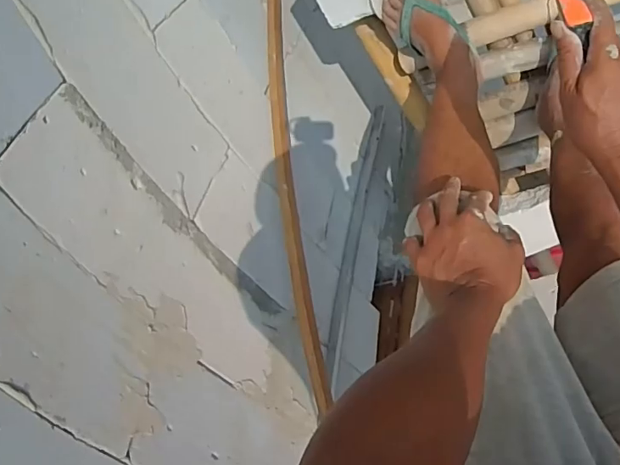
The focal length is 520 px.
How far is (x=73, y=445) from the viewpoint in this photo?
55.6 centimetres

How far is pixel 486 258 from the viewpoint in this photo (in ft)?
1.577

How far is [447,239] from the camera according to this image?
1.670 feet

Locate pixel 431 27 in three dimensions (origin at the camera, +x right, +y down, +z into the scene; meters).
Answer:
(0.180, -0.331, 0.782)

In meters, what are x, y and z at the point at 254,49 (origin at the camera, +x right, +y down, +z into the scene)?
(-0.142, -0.390, 1.105)

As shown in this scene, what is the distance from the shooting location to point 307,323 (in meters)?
0.903

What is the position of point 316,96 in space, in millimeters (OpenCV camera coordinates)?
(7, -338, 1297)

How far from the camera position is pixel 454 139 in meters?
0.667

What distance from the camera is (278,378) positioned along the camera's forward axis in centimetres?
90.8

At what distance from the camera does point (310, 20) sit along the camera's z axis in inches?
52.99

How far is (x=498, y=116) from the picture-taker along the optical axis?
94.5 cm

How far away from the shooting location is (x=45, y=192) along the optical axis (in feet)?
2.084
